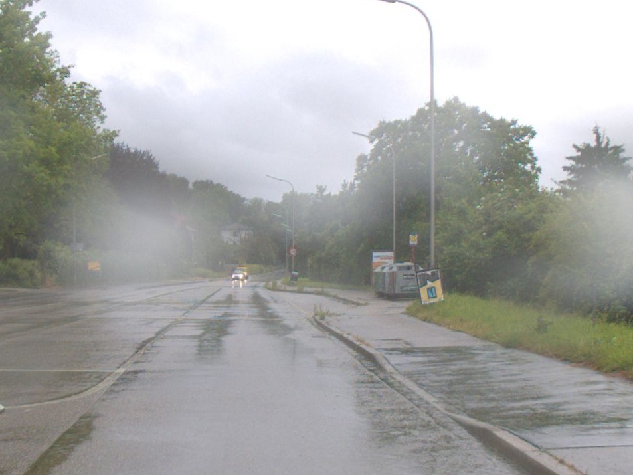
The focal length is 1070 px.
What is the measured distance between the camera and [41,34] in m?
51.0

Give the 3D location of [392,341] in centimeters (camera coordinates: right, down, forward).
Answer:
(134, 175, 1896)

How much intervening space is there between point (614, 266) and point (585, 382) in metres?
18.8

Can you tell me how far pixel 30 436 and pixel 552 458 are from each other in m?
5.30

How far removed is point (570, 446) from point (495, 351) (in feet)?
27.4

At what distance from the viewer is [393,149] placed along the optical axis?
74.6 m

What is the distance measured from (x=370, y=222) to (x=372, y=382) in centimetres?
5895

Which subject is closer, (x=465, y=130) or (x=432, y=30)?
(x=432, y=30)

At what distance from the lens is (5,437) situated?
10287mm

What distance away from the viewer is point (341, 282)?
7683cm

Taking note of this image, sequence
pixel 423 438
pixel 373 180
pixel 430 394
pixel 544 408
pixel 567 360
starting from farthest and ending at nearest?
pixel 373 180 → pixel 567 360 → pixel 430 394 → pixel 544 408 → pixel 423 438

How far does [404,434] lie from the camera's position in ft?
31.6

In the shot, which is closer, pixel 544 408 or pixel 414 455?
pixel 414 455

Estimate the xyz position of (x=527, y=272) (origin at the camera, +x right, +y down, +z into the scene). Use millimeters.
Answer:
(8905, 1387, 45792)

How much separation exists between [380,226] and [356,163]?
5.32 m

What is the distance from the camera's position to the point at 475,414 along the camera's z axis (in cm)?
1060

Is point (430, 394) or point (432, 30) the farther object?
point (432, 30)

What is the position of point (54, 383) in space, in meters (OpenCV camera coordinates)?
(-2.65, 1.41, 10.72)

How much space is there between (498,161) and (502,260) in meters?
24.5

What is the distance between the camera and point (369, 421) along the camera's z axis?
10176 mm

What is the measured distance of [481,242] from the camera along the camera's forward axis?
150 ft

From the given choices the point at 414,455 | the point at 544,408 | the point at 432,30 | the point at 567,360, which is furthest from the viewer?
the point at 432,30

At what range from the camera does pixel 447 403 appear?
464 inches
